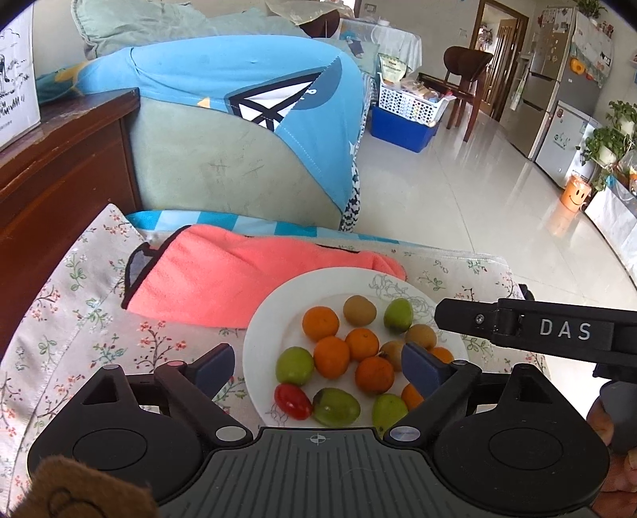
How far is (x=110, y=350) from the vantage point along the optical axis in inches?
8.82

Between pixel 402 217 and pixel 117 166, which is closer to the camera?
pixel 117 166

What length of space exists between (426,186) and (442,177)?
22.4 cm

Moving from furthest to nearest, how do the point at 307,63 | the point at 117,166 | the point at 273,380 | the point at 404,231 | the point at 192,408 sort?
1. the point at 404,231
2. the point at 117,166
3. the point at 307,63
4. the point at 273,380
5. the point at 192,408

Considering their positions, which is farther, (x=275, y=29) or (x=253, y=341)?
(x=275, y=29)

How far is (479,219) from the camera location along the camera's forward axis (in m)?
1.162

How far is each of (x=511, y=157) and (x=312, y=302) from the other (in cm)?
278.9

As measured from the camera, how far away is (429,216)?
1100 mm

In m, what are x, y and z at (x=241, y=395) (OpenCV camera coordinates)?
(-0.062, 0.096, 0.220)

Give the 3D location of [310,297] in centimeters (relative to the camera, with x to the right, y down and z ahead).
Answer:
(-0.8, 2.2, 28.8)

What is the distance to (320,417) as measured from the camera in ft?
0.647

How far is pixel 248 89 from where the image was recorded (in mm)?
283

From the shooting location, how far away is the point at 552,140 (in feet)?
6.225

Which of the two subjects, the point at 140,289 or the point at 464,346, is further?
the point at 464,346

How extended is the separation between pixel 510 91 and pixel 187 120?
13.404 ft

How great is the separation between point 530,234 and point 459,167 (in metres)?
0.628

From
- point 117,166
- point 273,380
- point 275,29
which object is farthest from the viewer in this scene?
point 275,29

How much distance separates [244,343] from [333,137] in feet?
0.808

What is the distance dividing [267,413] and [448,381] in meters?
0.156

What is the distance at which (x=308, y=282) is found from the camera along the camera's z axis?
296 mm

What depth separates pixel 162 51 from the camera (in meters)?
0.257

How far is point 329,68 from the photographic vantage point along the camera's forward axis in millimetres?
265

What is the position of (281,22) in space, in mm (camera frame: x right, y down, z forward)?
(-202, -1358, 1162)
